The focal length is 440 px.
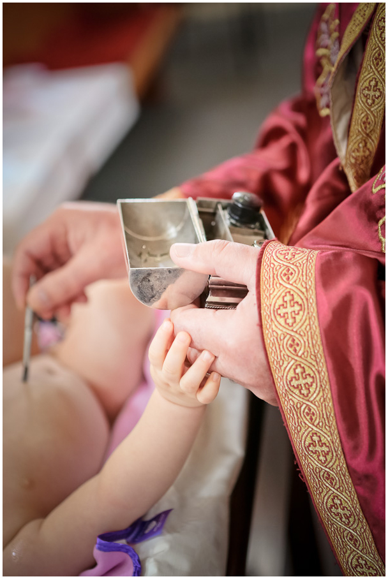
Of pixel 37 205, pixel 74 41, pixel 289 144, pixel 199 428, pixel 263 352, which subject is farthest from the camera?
pixel 74 41

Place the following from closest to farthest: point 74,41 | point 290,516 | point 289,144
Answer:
1. point 290,516
2. point 289,144
3. point 74,41

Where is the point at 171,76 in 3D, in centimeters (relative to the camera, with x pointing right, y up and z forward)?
(-8, 73, 149)

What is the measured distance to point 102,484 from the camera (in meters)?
0.44

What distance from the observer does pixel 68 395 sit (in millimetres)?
569

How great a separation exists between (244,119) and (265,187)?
2.58ft

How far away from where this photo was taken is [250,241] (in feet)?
1.23

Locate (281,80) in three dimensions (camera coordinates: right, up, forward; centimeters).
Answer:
(29, 69, 143)

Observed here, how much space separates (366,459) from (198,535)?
0.23 metres

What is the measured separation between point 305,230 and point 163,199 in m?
0.14

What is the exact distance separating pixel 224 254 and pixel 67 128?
42.2 inches

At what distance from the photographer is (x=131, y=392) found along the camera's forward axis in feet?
2.12

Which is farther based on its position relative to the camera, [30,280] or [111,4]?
[111,4]

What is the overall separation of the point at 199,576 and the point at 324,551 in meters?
0.16

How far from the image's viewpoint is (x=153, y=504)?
46 centimetres

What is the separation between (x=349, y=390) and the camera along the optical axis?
12.3 inches

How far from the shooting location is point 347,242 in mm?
362

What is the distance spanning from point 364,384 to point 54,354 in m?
0.53

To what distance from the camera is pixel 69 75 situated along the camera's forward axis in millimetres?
1524

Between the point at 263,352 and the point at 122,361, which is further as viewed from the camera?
the point at 122,361

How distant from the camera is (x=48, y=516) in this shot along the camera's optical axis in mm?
461

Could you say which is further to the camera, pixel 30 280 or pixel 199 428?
pixel 30 280

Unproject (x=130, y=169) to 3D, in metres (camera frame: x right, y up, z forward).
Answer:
(-0.15, 0.28, 1.03)
